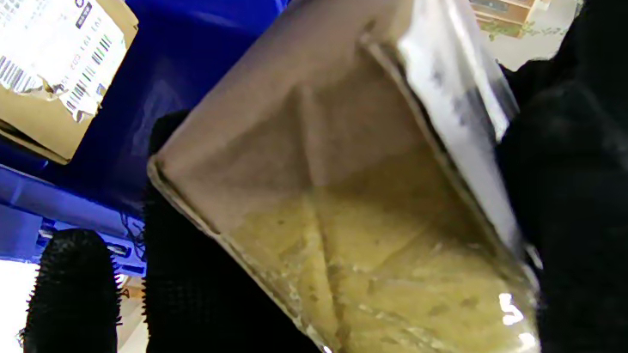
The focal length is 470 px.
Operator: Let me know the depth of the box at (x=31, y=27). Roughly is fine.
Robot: 25 cm.
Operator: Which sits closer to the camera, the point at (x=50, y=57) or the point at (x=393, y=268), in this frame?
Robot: The point at (x=393, y=268).
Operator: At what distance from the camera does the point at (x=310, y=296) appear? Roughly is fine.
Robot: 9 cm.
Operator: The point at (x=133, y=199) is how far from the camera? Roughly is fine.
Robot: 32 cm.
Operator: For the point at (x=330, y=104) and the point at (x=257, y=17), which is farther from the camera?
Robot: The point at (x=257, y=17).
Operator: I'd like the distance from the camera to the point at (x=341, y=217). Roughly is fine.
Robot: 8 cm.
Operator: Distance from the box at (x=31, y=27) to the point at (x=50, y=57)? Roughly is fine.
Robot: 2 cm.
